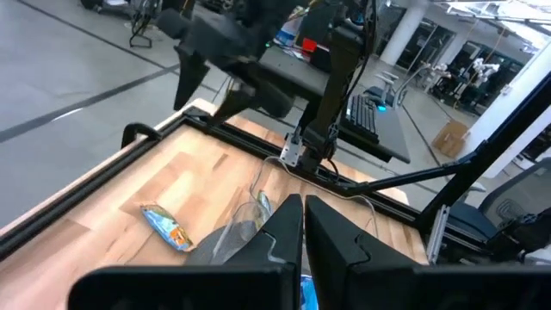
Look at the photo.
In camera coordinates, the point at (83,84) has a depth of 2.18 m.
The depth offset of the point at (139,78) relative to the point at (34,128) is 0.95 m.
Measured from the camera, the closer of the point at (9,219) and the point at (64,38) is the point at (9,219).
Comparing the point at (60,148) with the point at (443,162), the nearer to the camera is the point at (60,148).
